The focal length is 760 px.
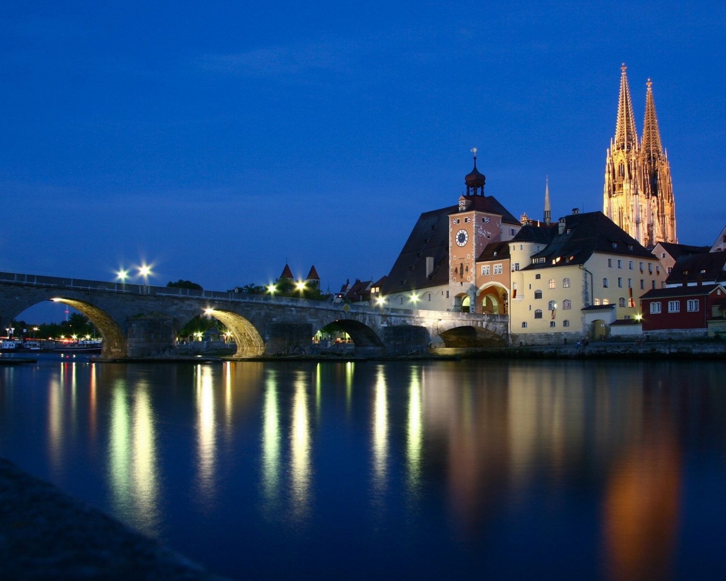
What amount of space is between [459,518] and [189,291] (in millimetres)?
45130

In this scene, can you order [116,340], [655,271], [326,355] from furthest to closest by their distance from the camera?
1. [655,271]
2. [326,355]
3. [116,340]

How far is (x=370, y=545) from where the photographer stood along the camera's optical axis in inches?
269

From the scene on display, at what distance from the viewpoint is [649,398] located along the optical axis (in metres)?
23.0

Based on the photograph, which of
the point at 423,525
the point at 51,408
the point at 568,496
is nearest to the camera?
the point at 423,525

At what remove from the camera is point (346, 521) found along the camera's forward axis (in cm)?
766

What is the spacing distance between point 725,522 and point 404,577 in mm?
3690

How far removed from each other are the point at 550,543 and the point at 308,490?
3208 millimetres

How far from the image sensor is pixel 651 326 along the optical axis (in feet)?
191

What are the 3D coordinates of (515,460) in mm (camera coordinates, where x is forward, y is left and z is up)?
(11273, -2248, -2507)

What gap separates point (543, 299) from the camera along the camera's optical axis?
68.8 m

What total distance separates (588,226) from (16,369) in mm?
49318

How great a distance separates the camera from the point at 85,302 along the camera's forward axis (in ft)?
153

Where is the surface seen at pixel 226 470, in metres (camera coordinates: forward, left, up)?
(10.33, 1.85, -2.43)

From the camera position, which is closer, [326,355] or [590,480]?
[590,480]

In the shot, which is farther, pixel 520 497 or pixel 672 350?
pixel 672 350

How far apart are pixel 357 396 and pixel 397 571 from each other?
17344 millimetres

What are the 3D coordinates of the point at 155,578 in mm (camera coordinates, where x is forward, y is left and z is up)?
(2531, 689, -954)

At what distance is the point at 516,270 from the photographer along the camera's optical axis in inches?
2815

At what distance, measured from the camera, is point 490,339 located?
238 ft

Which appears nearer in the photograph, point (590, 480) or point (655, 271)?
point (590, 480)

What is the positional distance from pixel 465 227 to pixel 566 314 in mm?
15302

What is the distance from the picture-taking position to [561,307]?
220 feet
